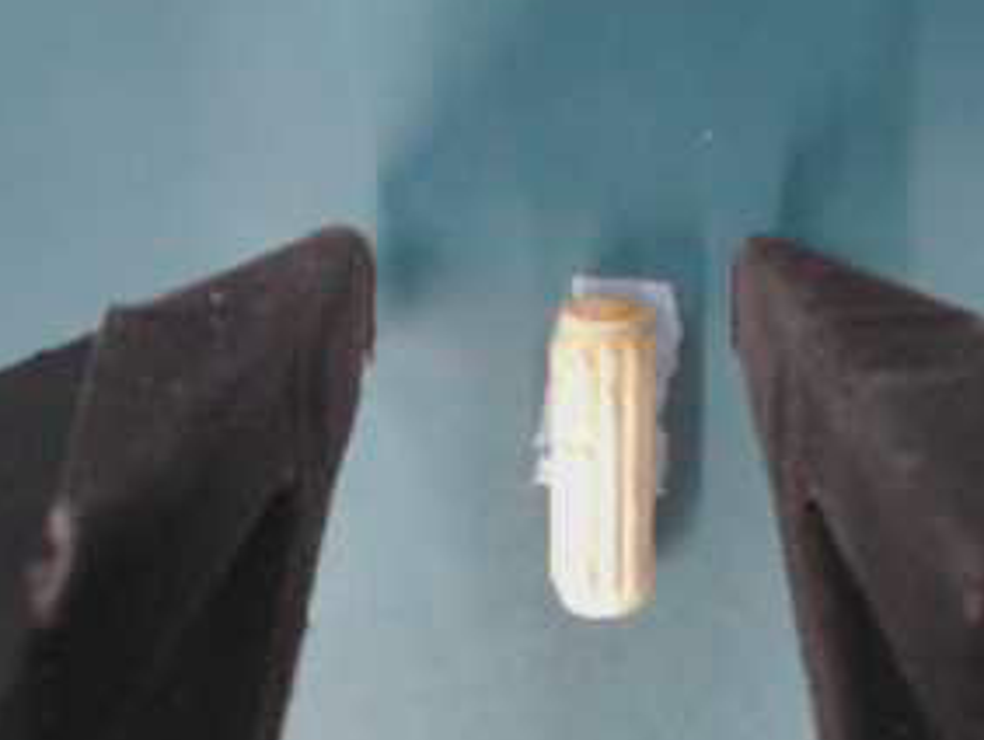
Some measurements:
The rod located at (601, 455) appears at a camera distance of 17.9 centimetres.
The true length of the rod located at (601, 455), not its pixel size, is 2.6 centimetres.
